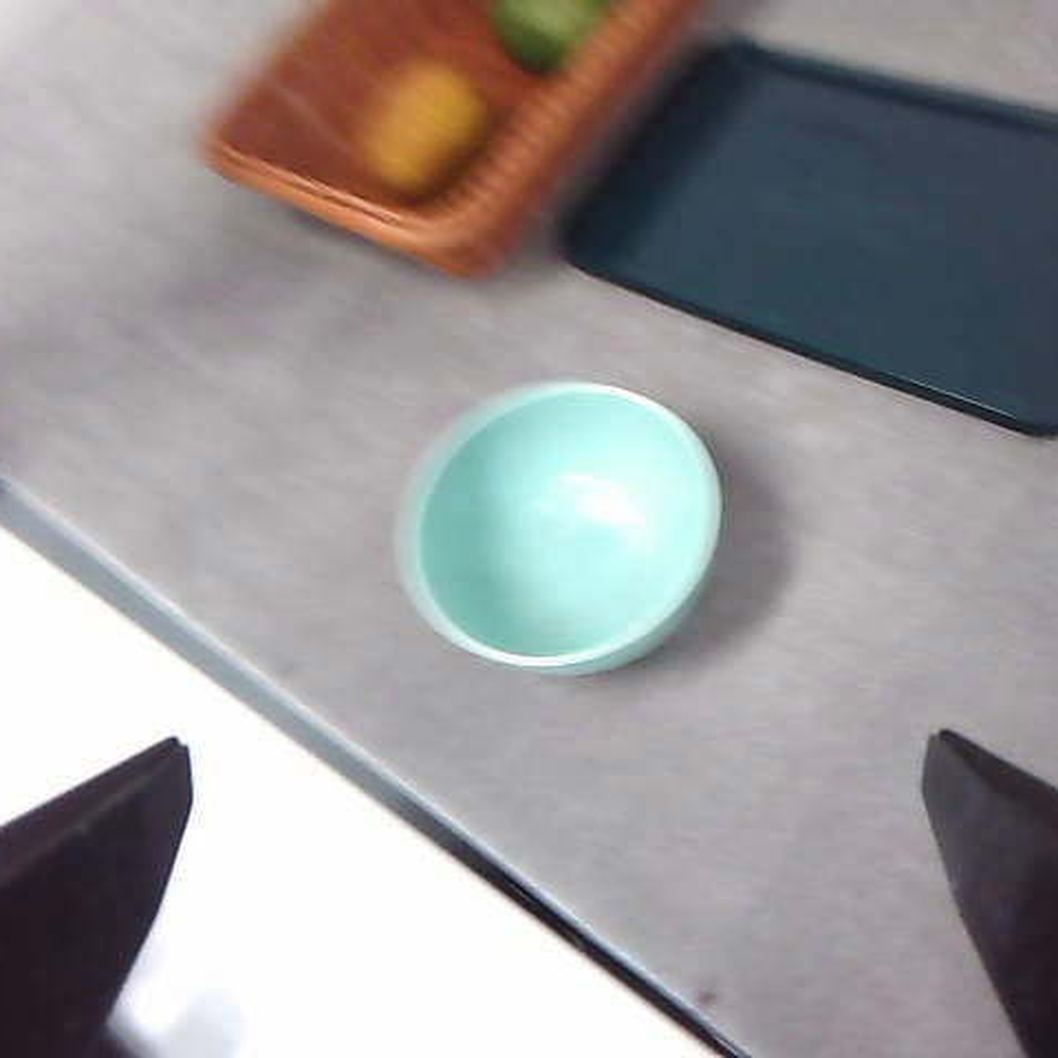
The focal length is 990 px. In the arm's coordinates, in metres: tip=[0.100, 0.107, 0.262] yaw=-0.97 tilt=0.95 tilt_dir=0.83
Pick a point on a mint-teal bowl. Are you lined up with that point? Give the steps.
Mint-teal bowl: pixel (563, 516)
Spot straight below the gripper: (780, 992)
Error right in the image ≈ -0.070 m
Error up in the image ≈ 0.185 m
Image right, in the arm's axes = (cos(yaw), sin(yaw)) = (cos(-0.97), sin(-0.97)) = (0.565, -0.825)
Image up, in the arm's axes = (-sin(yaw), cos(yaw)) = (0.825, 0.565)
Move = error right * image right + error up * image up = -0.070 * (0.565, -0.825) + 0.185 * (0.825, 0.565) = (0.113, 0.162) m
Goal = tip + move = (0.100, 0.107) + (0.113, 0.162) = (0.213, 0.269) m
Length of the move = sqrt(0.113^2 + 0.162^2) = 0.198 m
Lined up (within 0.02 m)? 0.198 >= 0.02, so no
